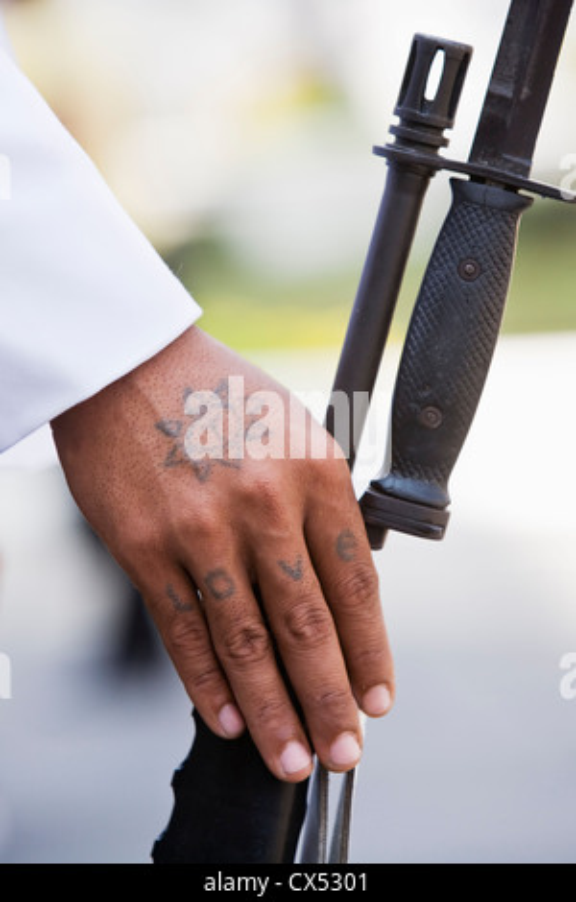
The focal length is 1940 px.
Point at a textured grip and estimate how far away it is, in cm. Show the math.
Pixel: (448, 354)
Opposite edges: (402, 526), (494, 189)
Apparent size = √((494 - 402)² + (526 - 189)²) = 349 px
Real size ≈ 12.0 cm
Depth = focal length · real size / apparent size = 1940 · 12.0 / 349 = 66.7 cm
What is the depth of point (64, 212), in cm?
59.7
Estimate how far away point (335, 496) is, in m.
0.597
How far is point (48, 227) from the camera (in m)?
0.594
